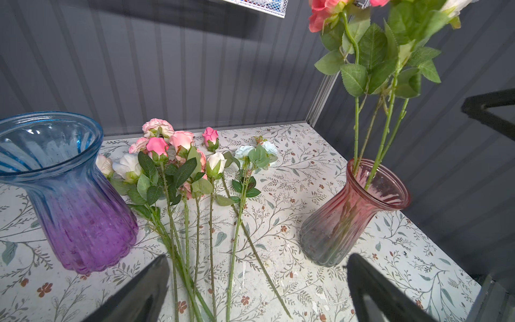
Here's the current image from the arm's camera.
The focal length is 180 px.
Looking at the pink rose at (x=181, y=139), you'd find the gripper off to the right in this shot.
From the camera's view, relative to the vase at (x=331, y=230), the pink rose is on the left.
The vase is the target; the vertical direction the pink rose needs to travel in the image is down.
